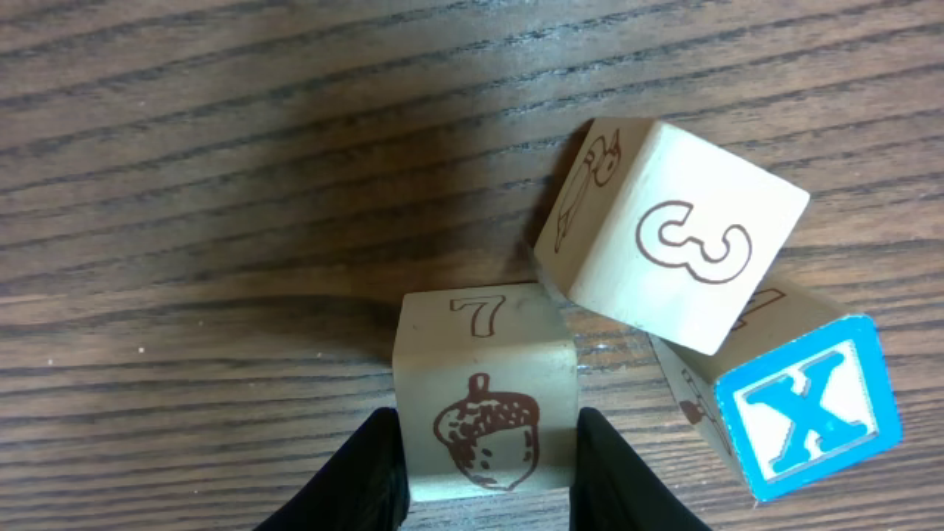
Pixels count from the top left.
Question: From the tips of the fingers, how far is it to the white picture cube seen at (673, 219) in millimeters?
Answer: 56 mm

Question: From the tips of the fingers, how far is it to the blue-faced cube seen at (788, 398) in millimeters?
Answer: 59 mm

